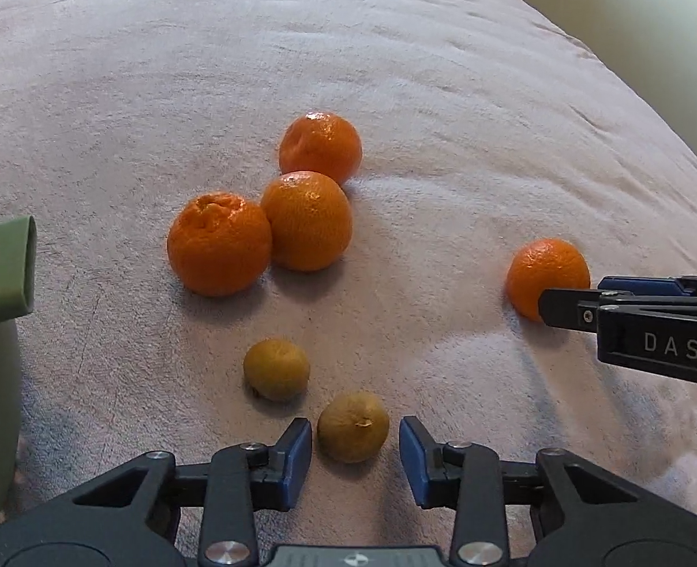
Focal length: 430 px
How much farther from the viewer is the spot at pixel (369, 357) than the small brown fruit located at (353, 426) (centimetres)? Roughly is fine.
4 cm.

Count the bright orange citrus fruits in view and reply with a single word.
Four

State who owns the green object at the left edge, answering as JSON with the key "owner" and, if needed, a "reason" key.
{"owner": null, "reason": "The photo doesn't show who owns the green object, so I can't tell."}

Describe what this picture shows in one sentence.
A robot gripper's open jaws are around a small brownish-yellow round object on a pale fabric surface, with a similar object and some orange citrus fruits nearby, part of a green object at the left edge and another dark gripper-like device at the right.

